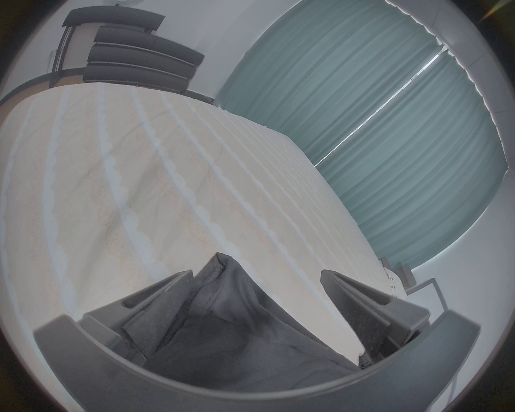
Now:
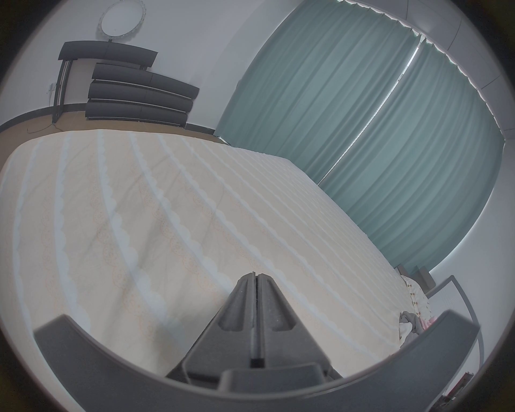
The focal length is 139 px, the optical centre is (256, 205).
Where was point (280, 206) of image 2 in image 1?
[277, 174]
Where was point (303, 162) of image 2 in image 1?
[304, 143]
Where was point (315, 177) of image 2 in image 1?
[313, 159]
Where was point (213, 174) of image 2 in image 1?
[212, 133]
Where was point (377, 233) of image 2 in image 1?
[367, 223]
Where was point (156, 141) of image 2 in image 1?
[157, 97]
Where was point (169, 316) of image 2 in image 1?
[154, 259]
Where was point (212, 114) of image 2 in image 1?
[213, 83]
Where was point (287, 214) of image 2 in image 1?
[284, 184]
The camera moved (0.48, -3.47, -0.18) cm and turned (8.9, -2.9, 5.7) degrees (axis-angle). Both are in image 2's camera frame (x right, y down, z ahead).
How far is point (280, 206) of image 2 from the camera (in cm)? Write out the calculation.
Match in image 1: (277, 174)
Lens distortion: small
Without the rotation = (277, 174) rotated by (-8.9, 2.9, -5.7) degrees = (282, 194)
Parallax in y = 194 − 206 = -12 px
Pixels from centre = 194 − 205 = -11 px
Depth = (focal length × move down − pixels from centre × move ahead) / parallax = (139 × (-3.47) − (-11) × (-0.18)) / (-12) = (-482.33 − 1.98) / (-12) = -484.31 / (-12) = 40.4 cm
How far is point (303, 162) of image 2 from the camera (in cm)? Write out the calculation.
Match in image 1: (304, 143)
Lens distortion: too large to triangulate
Estimated depth ≈ 137.7 cm
